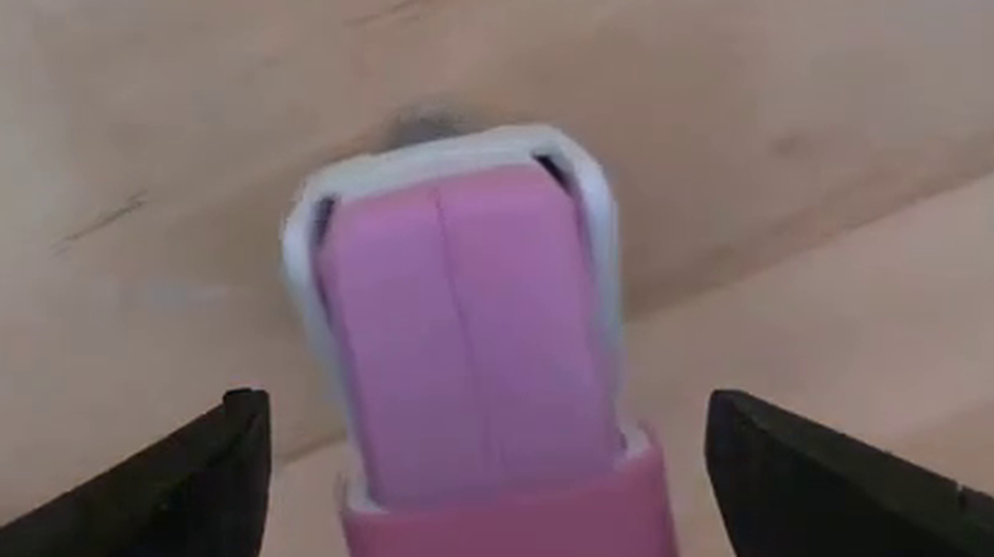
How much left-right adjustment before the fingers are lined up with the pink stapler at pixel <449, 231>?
0.8 cm to the left
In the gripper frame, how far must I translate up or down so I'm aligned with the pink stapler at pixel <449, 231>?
3.9 cm up
